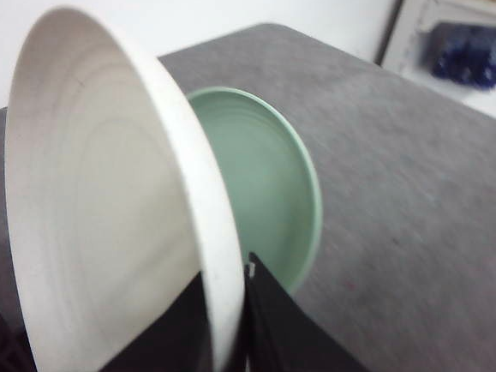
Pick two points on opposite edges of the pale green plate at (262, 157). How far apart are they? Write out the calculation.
Physical span ≈ 16.1 cm
Edge pixels: (236, 89), (301, 280)
Span in pixels = √((301 - 236)² + (280 - 89)²) = 202 px
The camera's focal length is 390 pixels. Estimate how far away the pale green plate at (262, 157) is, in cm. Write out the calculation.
Depth = focal length · physical span / span in pixels = 390 · 16.1 / 202 = 31.1 cm
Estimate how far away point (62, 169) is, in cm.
20.2
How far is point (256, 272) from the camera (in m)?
0.112
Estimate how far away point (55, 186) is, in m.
0.209
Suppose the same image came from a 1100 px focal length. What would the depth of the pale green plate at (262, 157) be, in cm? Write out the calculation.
Depth = focal length · physical span / span in pixels = 1100 · 16.1 / 202 = 87.7 cm
